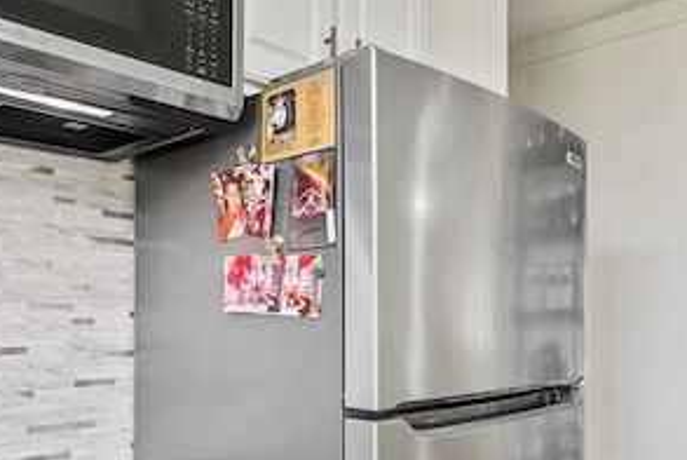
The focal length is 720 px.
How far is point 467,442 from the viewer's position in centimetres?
115

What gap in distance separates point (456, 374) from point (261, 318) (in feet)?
1.11

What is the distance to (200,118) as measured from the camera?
4.07ft

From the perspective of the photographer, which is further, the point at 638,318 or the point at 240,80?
the point at 638,318

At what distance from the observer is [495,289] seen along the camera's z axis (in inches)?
50.5

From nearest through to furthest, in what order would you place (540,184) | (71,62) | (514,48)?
(71,62)
(540,184)
(514,48)

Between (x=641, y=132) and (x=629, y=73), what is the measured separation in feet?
0.79

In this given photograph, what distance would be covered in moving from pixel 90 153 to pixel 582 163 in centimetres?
105

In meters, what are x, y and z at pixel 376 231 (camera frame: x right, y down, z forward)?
(0.05, 0.01, 1.07)

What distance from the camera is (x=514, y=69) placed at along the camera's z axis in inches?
131

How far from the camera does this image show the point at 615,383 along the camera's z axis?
283 centimetres

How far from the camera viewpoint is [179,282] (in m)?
1.39

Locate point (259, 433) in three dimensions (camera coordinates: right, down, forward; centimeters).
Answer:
(-14, 35, 119)

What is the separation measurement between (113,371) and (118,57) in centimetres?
70

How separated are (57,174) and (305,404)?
2.32 feet

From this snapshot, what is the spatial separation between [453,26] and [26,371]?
4.41 ft

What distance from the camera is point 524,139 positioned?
1386mm

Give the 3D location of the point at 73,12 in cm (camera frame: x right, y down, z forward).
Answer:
(-36, -29, 100)

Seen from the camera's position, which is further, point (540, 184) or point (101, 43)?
point (540, 184)

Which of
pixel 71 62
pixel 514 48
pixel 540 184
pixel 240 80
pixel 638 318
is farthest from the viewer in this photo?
pixel 514 48

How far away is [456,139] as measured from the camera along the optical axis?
1227mm

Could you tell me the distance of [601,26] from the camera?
3.03 meters
